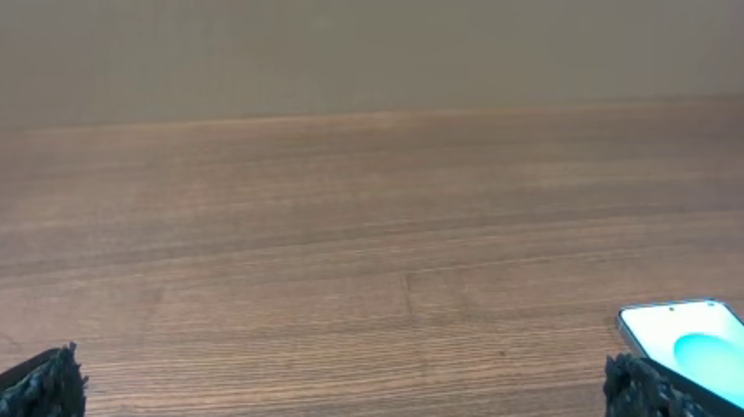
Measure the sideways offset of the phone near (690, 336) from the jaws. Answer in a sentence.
The lateral shift required before the jaws line up with the phone near (690, 336) is 195 millimetres right.

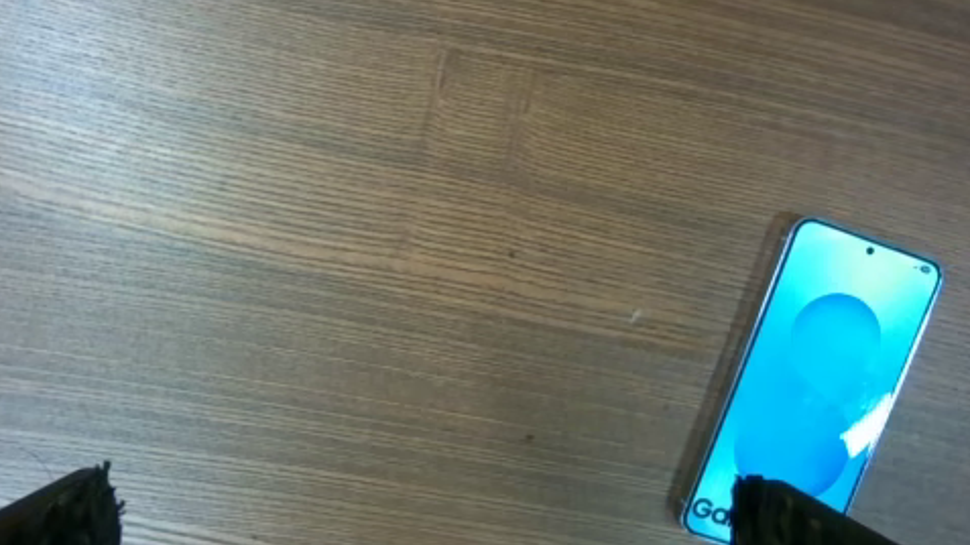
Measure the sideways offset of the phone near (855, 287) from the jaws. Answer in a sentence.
The lateral shift required before the jaws line up with the phone near (855, 287) is 178 millimetres right.

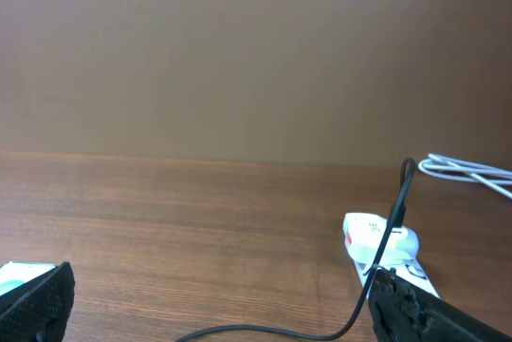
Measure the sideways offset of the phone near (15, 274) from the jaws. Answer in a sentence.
The lateral shift required before the jaws line up with the phone near (15, 274) is 233 millimetres left.

